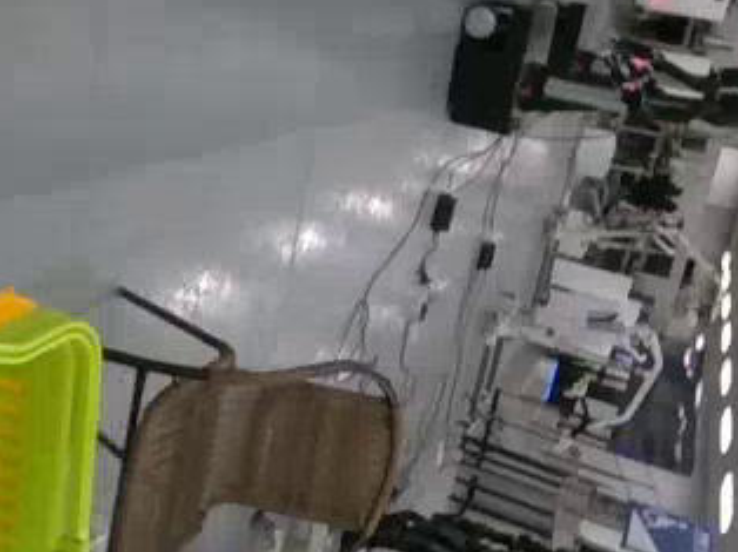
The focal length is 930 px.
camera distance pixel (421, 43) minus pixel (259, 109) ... 4 ft.
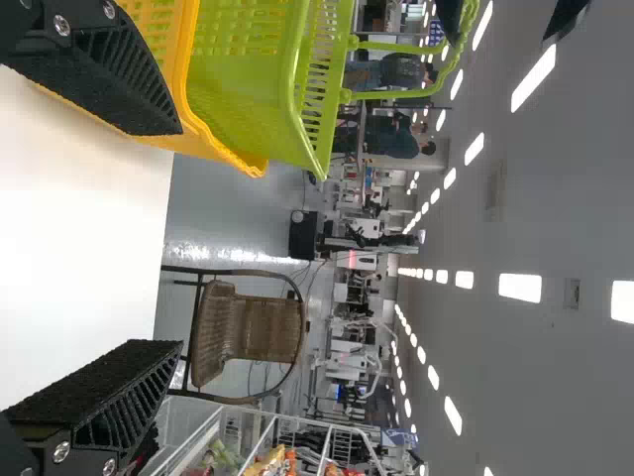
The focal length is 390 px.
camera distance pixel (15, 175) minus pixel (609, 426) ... -7 ft.
